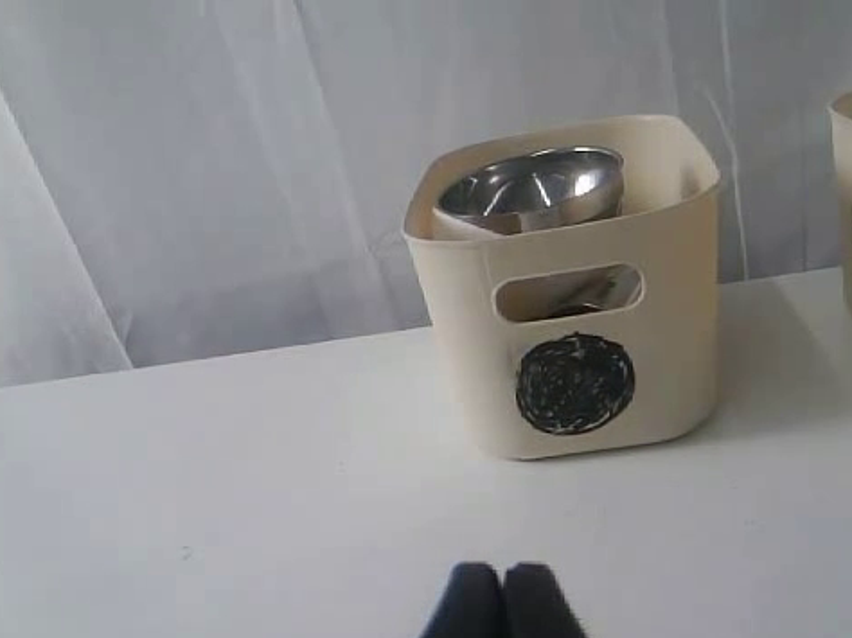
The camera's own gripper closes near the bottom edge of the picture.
How far to go forward till I'm level with the circle bin seen at (x=610, y=378)?
=> 35.6 centimetres
In the left-right direction, how far is the circle bin seen at (x=610, y=378) from the fingers?
=> right by 6.4 centimetres
